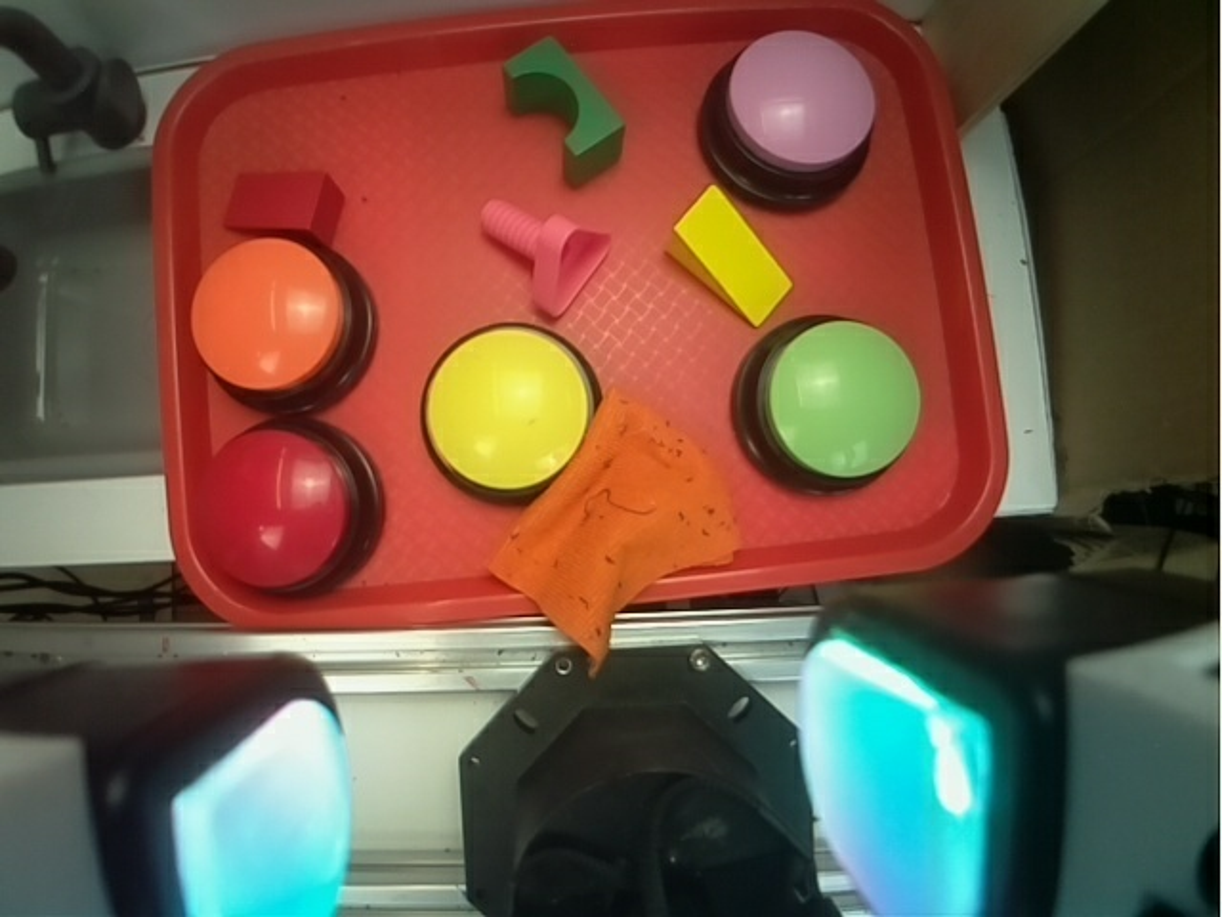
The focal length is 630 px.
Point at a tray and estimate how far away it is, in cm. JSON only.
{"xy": [184, 342], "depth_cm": 30.1}
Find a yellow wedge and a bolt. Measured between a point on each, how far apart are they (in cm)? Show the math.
Yellow wedge: at (730, 256), depth ≈ 29.9 cm
Bolt: at (548, 253), depth ≈ 27.2 cm
Gap across the image ≈ 8.6 cm
Depth gap = 29.9 - 27.2 = 2.7 cm
Distance = sqrt(gap across the image^2 + depth gap^2) = sqrt(8.6^2 + 2.7^2) = 9.0 cm
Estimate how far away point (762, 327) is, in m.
0.312
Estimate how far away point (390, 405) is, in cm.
30.6
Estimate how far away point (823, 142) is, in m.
0.286
